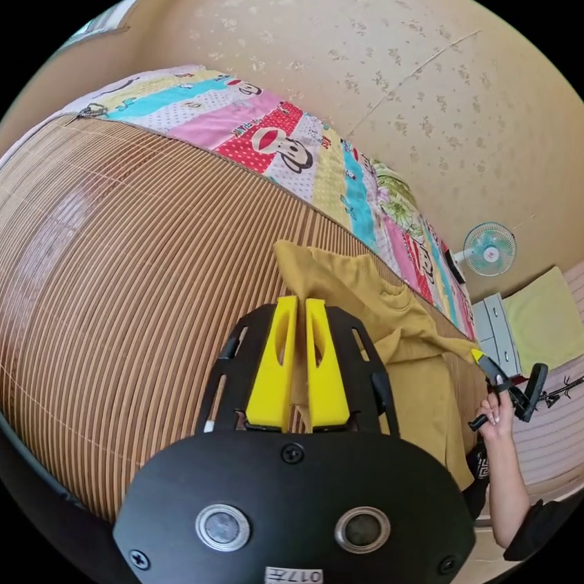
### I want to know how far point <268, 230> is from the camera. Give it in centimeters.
27.4 cm

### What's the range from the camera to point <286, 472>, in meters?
0.038 m

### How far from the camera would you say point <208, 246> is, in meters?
0.213 m

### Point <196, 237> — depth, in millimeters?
210 mm

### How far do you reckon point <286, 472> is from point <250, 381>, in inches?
1.5 in

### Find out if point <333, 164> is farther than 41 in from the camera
no

